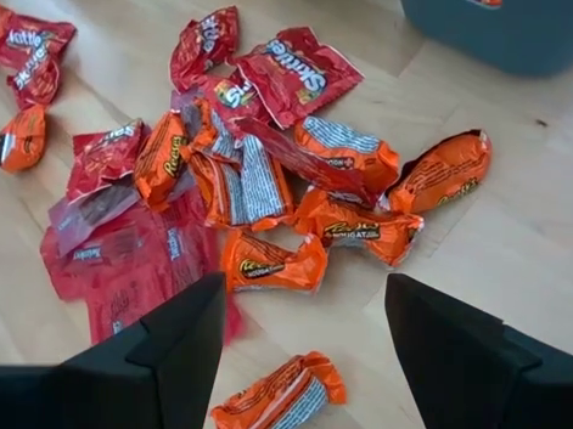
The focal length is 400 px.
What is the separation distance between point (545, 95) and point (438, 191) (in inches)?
3.77

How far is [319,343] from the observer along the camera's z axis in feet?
0.744

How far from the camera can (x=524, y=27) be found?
207 mm

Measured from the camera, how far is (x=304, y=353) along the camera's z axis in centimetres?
22.7

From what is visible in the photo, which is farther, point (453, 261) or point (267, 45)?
point (267, 45)

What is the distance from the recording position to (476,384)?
0.225ft

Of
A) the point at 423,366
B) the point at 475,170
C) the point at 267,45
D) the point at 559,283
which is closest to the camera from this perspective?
the point at 423,366

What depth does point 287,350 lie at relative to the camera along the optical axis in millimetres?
230

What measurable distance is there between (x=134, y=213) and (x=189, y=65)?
0.129m

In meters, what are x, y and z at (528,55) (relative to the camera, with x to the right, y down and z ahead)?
(0.136, -0.090, 0.226)

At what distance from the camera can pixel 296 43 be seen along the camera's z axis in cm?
29.9

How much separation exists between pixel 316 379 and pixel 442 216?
11.6 cm

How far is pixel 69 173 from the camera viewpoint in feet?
1.094

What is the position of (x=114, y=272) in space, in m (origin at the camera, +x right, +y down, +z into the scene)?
(-0.122, 0.041, 0.273)

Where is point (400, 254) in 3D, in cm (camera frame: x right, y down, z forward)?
(6.1, 2.2, 21.5)

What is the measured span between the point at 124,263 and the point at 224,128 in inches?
4.67

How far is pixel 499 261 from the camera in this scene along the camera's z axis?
216mm

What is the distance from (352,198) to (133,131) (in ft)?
0.607

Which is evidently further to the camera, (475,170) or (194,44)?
(194,44)

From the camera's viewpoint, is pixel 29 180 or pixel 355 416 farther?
pixel 29 180

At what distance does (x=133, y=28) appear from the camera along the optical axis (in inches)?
14.87

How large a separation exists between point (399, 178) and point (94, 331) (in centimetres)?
22.3

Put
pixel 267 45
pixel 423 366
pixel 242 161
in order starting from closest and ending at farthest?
pixel 423 366
pixel 242 161
pixel 267 45
